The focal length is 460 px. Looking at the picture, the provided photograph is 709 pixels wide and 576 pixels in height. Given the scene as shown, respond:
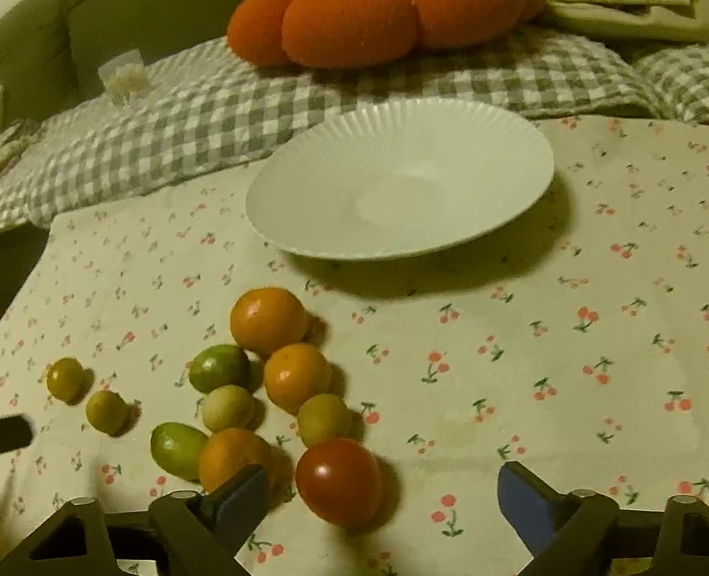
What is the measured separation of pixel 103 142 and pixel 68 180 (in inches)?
2.58

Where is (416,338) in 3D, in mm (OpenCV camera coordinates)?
(32, 26, 242)

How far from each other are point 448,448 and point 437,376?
0.133 ft

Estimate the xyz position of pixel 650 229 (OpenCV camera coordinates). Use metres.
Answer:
(0.193, -0.046, 0.261)

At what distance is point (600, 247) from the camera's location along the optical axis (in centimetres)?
25.9

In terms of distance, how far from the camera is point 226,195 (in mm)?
419

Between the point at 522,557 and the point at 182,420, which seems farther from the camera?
the point at 182,420

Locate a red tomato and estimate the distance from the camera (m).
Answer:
(339, 480), 0.165 m

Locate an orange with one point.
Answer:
(233, 459)

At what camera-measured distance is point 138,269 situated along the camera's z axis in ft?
1.22

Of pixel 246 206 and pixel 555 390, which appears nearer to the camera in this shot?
pixel 555 390

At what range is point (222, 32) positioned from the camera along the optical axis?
32.79 inches

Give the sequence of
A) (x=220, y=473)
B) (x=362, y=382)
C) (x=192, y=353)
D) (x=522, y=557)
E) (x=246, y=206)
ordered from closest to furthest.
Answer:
(x=522, y=557)
(x=220, y=473)
(x=362, y=382)
(x=192, y=353)
(x=246, y=206)

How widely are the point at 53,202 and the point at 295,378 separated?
19.18 inches

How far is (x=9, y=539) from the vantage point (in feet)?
0.68

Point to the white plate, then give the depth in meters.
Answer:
(322, 179), 0.352 meters

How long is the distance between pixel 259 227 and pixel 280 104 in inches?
8.06

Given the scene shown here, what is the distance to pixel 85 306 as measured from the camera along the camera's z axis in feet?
1.17

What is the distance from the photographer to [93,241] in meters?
0.45

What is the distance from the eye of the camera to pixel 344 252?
0.26 metres
